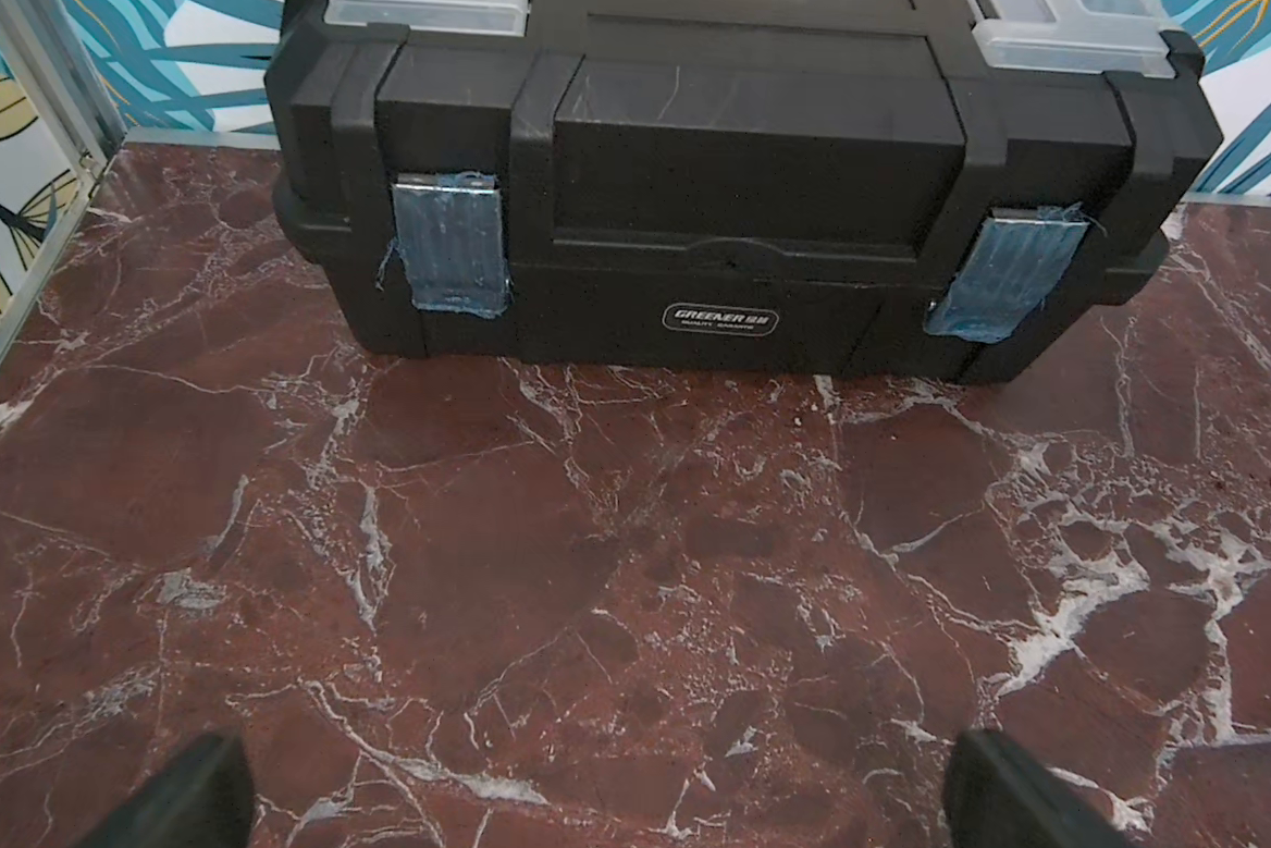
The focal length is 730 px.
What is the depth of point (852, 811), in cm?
30.9
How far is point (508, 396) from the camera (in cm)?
41.2
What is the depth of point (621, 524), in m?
0.374
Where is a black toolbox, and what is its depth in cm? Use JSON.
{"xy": [666, 120], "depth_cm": 28.9}
